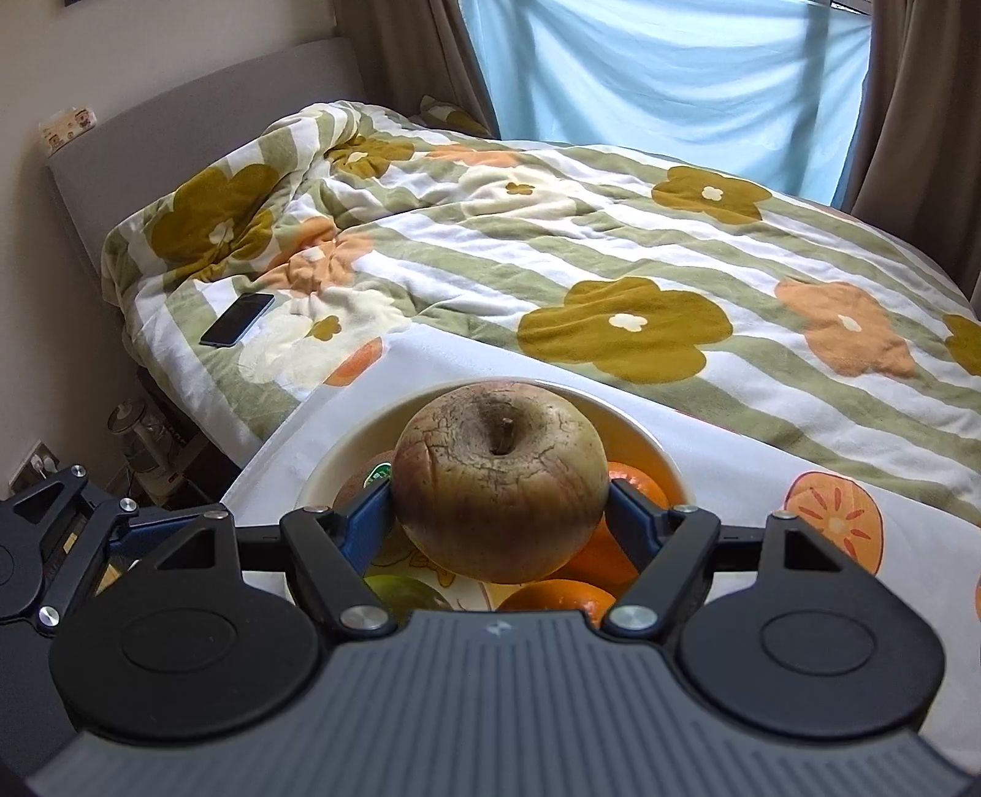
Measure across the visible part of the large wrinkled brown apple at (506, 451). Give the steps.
Physical size: about 5.9 cm
Edges: (470, 578), (527, 382)
Apparent size = sqrt((527 - 470)^2 + (578 - 382)^2) = 204 px
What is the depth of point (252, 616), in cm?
5.1
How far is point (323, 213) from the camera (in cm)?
88.5
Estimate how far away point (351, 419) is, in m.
0.293
